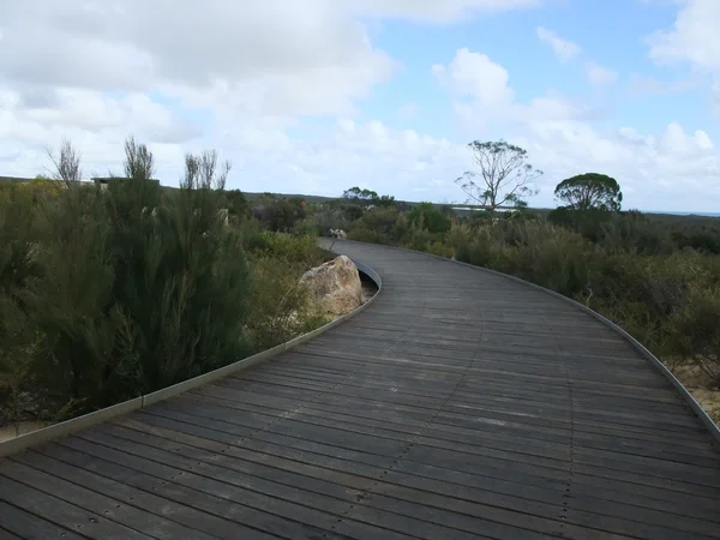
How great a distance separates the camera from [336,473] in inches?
136

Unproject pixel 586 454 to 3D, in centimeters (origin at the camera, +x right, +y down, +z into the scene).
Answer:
(146, 119, 376)

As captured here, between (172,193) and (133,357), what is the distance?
1652mm

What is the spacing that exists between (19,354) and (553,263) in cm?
1015

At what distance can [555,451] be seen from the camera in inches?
149

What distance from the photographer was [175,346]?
5035 millimetres

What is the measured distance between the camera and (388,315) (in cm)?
884

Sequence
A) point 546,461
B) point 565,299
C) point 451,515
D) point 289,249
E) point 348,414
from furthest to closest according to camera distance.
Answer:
1. point 289,249
2. point 565,299
3. point 348,414
4. point 546,461
5. point 451,515

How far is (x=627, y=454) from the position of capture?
3.76m

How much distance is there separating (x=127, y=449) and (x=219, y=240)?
2.36 meters

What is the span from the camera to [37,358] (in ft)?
15.0

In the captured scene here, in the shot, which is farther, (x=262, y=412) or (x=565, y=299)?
(x=565, y=299)

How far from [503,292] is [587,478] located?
26.5 feet

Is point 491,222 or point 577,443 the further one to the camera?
point 491,222

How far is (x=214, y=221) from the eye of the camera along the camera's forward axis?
5.59 metres

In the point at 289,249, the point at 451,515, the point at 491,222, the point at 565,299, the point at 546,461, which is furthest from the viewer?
the point at 491,222

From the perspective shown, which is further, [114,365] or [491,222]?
[491,222]

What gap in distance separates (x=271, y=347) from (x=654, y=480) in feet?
14.3

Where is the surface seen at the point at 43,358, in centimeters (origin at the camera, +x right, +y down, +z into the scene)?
(-247, 69, 456)

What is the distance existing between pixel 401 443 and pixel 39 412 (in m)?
3.09

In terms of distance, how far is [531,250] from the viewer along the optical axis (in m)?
13.4

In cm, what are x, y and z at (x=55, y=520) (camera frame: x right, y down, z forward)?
(-149, 123, 286)

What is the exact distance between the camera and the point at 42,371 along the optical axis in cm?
461
